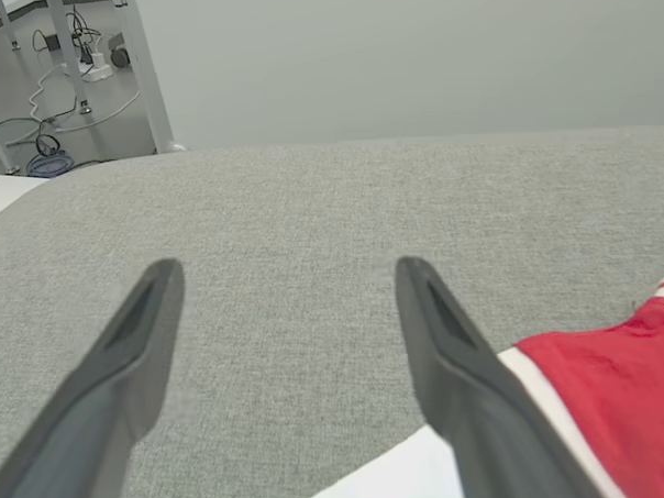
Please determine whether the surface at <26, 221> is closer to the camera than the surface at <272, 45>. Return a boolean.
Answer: True
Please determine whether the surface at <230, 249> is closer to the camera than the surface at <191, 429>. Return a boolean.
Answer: False
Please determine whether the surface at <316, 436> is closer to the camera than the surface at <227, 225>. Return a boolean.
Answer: True
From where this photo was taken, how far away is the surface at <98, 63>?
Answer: ~185.4 cm.
